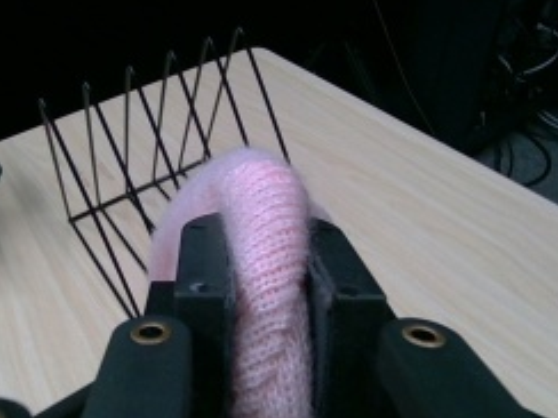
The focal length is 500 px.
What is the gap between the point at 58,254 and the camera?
438 mm

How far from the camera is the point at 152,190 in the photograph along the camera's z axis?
50.2 cm

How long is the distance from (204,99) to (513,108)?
1370 millimetres

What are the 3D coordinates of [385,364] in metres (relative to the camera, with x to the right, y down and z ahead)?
(0.014, 0.021, 0.070)

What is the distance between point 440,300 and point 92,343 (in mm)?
275

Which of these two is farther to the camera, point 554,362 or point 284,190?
point 554,362

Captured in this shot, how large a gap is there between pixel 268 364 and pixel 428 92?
164.0 centimetres

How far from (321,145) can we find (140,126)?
0.218 m

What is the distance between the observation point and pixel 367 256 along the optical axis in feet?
1.457

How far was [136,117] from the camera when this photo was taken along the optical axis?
0.608 m

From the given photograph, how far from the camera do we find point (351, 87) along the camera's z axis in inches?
69.14

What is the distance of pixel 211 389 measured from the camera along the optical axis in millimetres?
78

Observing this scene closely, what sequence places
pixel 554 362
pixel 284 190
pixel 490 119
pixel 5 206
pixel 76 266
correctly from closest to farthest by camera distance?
pixel 284 190, pixel 554 362, pixel 76 266, pixel 5 206, pixel 490 119

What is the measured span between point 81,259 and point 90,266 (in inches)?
0.54

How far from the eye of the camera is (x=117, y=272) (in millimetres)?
421

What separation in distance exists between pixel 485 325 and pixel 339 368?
1.151ft

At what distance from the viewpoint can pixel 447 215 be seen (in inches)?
19.08

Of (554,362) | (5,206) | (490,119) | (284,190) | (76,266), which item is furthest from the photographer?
(490,119)

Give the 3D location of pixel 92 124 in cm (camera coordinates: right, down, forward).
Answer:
(-23.4, -10.7, 60.0)

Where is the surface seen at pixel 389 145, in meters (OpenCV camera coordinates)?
(0.119, -0.070, 0.569)

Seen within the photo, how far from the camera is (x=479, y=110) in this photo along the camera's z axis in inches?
62.30

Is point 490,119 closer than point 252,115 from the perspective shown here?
No

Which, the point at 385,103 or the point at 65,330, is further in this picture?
the point at 385,103
